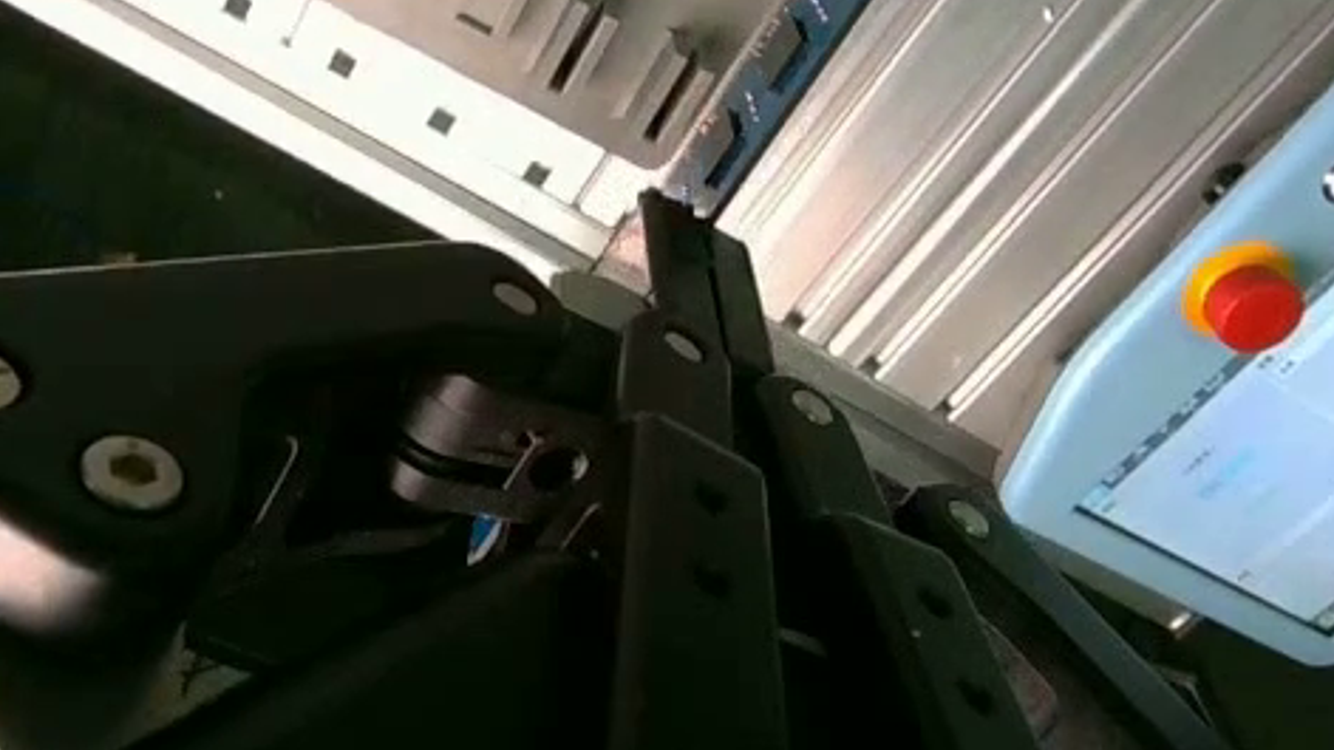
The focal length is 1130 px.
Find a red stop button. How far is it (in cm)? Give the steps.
Pixel: (1256, 307)
Edges: (1220, 274), (1284, 338)
Apparent size = √((1284 - 1220)² + (338 - 274)²) = 91 px
Physical size ≈ 3.0 cm
Depth = focal length · physical size / apparent size = 1130 · 3.0 / 91 = 37.3 cm
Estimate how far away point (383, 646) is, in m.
0.075
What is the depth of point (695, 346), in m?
0.127
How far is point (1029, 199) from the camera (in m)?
0.418
